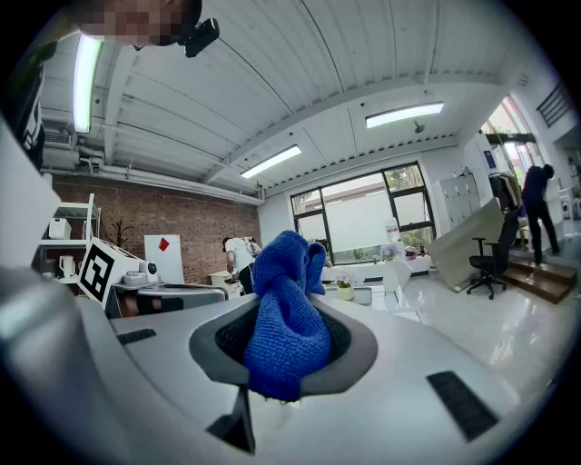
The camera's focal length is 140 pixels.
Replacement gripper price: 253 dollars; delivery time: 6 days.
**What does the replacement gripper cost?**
253 dollars

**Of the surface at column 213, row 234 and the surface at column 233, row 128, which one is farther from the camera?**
The surface at column 213, row 234.

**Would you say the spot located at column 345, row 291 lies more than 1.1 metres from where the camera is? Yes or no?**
No.

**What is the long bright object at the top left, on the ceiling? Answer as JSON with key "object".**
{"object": "ceiling light"}

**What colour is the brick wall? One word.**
Brown

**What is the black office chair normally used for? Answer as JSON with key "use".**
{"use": "sitting"}

